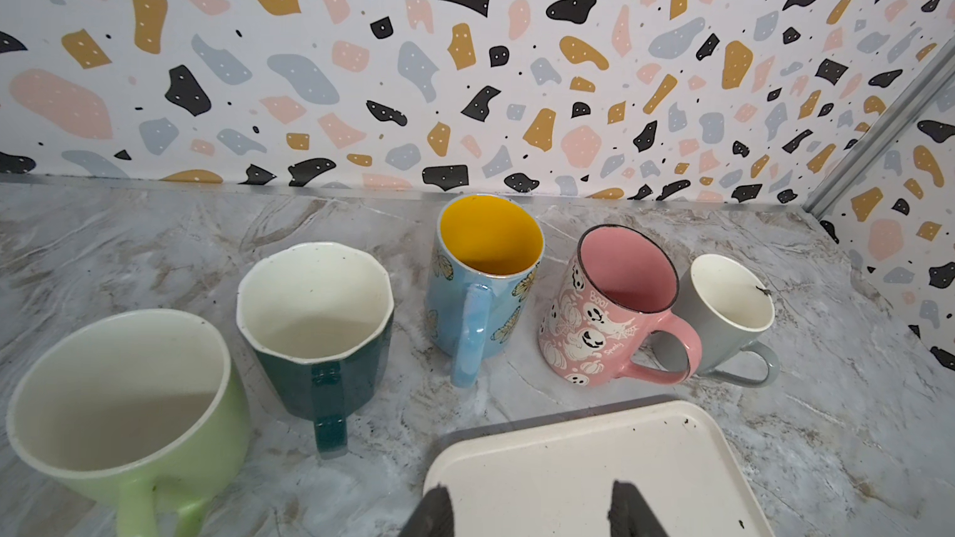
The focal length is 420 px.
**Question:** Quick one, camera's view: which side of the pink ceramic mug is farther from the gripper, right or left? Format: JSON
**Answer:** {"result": "right"}

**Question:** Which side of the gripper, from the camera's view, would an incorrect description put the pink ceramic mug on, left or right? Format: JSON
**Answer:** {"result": "left"}

